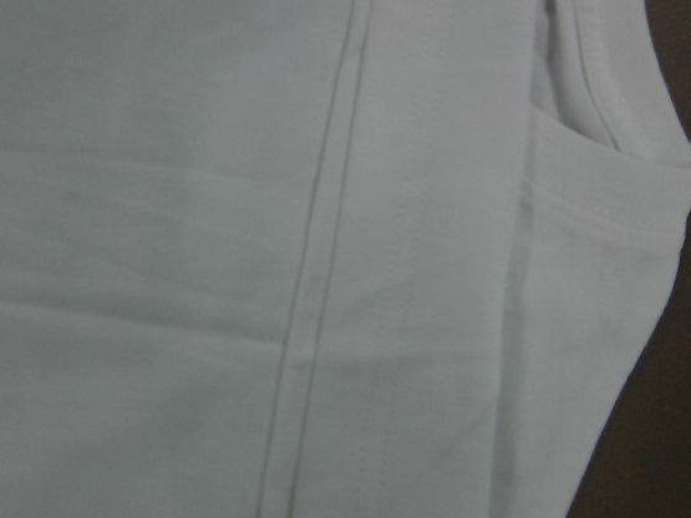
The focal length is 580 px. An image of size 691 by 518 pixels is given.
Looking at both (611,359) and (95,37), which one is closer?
(95,37)

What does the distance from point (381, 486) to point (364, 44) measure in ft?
0.401

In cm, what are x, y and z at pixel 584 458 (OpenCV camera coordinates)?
(6.9, 5.8, 16.7)

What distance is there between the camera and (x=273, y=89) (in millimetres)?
157

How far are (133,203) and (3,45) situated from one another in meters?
0.051

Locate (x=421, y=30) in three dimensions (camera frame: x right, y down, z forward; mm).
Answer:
(22, -66, 167)

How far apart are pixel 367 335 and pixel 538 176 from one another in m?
0.070

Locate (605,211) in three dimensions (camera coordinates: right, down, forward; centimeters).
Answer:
(7.8, -1.4, 17.5)

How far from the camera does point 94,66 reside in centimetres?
14.8

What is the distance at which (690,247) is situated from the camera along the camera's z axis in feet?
0.608

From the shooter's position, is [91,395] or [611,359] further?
[611,359]

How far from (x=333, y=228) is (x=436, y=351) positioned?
0.146 ft

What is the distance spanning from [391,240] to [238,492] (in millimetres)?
77

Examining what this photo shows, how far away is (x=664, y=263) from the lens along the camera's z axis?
178 millimetres

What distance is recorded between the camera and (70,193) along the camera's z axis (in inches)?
5.69

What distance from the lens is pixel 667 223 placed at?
0.587ft

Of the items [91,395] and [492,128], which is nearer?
[91,395]

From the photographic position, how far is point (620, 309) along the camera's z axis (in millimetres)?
174

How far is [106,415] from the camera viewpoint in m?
0.142

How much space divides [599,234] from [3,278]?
0.164 metres

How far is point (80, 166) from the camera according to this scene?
14.6 cm
